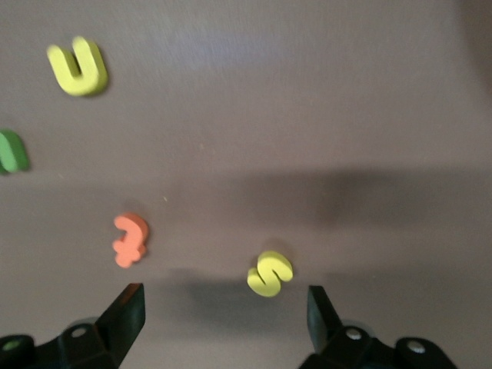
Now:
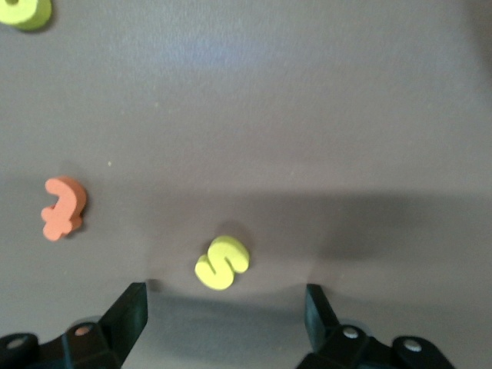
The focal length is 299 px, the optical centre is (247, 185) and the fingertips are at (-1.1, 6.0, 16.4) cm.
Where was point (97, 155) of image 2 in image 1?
[154, 193]
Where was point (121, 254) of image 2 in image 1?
[182, 274]
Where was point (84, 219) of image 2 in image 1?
[148, 247]
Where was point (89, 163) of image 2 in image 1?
[148, 200]
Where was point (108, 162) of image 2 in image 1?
[164, 197]
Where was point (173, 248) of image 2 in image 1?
[226, 264]
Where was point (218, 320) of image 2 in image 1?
[269, 322]
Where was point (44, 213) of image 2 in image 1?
[115, 245]
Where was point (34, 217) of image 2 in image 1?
[107, 250]
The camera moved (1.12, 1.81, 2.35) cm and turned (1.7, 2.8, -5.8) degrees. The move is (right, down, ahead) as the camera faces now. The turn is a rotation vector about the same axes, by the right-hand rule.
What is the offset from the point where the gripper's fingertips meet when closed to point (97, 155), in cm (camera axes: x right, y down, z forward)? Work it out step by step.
Same point in image 1: (154, 193)
Lens distortion: small
Corrected for the turn = (154, 193) rotated by (-1.7, -2.8, 5.8) degrees = (137, 192)
Disparity in x = 137 - 97 = 40 px
Pixels from centre = 137 - 247 = -110 px
Depth = (focal length * move right - pixels from centre * move ahead) / disparity = (299 * 1.12 - (-110) * 2.35) / 40 = (334.88 - (-258.5)) / 40 = 593.38 / 40 = 14.8 cm
Right of the camera = (x - centre x) * depth / focal length = (97 - 247) * 14.8 / 299 = -7.4 cm
Down from the camera = (y - centre y) * depth / focal length = (155 - 185) * 14.8 / 299 = -1.5 cm
Offset = (right, down, depth) - fingertips = (-7.4, -1.5, 14.8) - (-1.1, 6.0, 16.4) = (-6.3, -7.5, -1.6) cm
Between the fingers? no
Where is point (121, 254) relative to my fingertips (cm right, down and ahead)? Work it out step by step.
Same point in image 1: (182, 274)
Lens distortion: small
Corrected for the turn = (182, 274) rotated by (-1.7, -2.8, 5.8) degrees = (157, 277)
Disparity in x = 157 - 121 = 36 px
Pixels from centre = 157 - 247 = -90 px
Depth = (focal length * move right - pixels from centre * move ahead) / disparity = (299 * 1.12 - (-90) * 2.35) / 36 = (334.88 - (-211.5)) / 36 = 546.38 / 36 = 15.2 cm
Right of the camera = (x - centre x) * depth / focal length = (121 - 247) * 15.2 / 299 = -6.4 cm
Down from the camera = (y - centre y) * depth / focal length = (254 - 185) * 15.2 / 299 = 3.5 cm
Offset = (right, down, depth) - fingertips = (-6.4, 3.5, 15.2) - (-1.1, 6.0, 16.4) = (-5.3, -2.5, -1.2) cm
Between the fingers? no
